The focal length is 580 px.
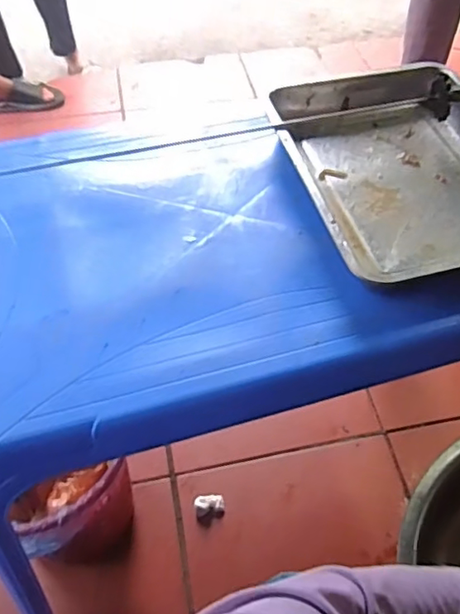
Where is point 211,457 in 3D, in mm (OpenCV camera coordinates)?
(-34, 280, 1054)

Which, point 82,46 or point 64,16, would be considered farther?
point 82,46

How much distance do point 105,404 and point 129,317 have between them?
115 mm

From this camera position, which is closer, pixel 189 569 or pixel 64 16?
pixel 189 569

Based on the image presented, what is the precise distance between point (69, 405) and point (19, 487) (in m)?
0.102

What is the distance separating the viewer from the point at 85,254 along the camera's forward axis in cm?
69.6

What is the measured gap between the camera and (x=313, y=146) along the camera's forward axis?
828mm

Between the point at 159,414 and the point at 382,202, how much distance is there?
393mm

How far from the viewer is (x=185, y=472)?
1046 millimetres

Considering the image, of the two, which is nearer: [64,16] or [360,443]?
[360,443]

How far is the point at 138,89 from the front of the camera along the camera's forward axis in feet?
6.399

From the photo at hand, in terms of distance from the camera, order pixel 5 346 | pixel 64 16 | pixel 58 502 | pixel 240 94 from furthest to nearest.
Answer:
pixel 64 16
pixel 240 94
pixel 58 502
pixel 5 346

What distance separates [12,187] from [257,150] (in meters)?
0.318

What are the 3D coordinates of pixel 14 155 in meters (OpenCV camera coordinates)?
(-0.272, -0.189, 0.799)

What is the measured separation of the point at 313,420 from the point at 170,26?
210.0cm

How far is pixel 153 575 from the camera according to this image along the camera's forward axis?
0.936m

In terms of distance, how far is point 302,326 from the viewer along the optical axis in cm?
61.2

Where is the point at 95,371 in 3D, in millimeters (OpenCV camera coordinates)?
(-133, 66, 586)

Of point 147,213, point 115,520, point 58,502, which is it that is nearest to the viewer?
point 147,213

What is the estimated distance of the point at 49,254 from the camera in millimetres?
698

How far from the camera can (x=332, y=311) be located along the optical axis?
61.8 centimetres

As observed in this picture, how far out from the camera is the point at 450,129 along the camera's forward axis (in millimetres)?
832

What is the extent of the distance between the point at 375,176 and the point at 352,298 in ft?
0.739
